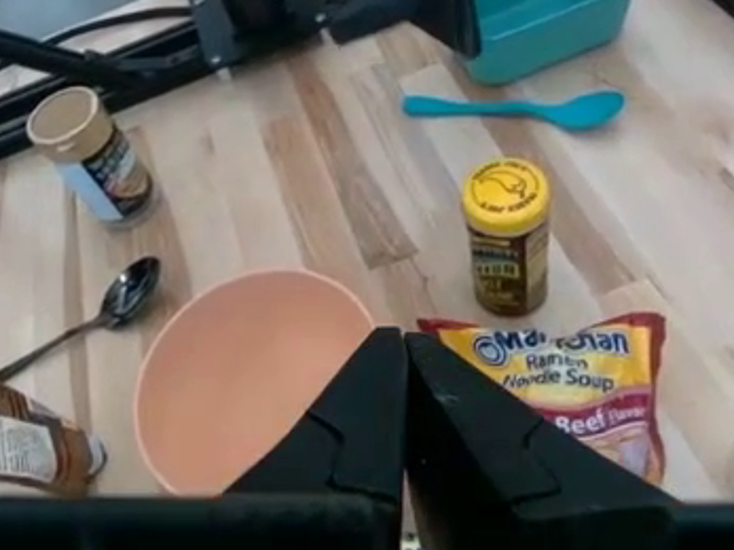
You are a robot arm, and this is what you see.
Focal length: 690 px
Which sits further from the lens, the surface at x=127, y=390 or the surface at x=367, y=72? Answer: surface at x=367, y=72
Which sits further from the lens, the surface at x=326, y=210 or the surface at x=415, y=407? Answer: surface at x=326, y=210
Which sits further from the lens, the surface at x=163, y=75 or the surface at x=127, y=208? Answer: surface at x=163, y=75
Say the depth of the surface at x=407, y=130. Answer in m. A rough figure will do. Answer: 0.57
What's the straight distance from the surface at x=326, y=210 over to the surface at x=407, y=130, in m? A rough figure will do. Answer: 0.10
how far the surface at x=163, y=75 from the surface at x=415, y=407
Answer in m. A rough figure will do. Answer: 0.64
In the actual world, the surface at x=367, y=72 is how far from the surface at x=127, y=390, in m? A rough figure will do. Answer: 0.34
